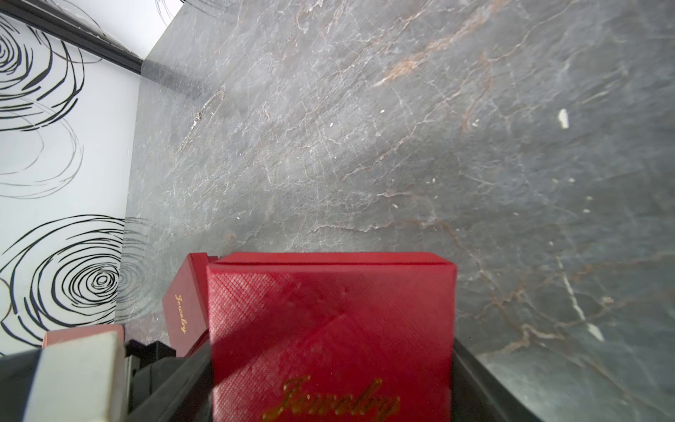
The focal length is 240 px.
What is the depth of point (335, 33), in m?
0.21
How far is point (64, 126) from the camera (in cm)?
55.1
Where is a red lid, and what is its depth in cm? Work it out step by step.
Pixel: (329, 303)
Opposite edges: (210, 337), (453, 337)
Size in the image = 453 − 210 = 243 px
Real size ≈ 7.9 cm
Distance from the camera = focal length × real size ÷ size in the image = 240 × 7.9 ÷ 243 = 7.8 cm
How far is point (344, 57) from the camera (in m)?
0.20
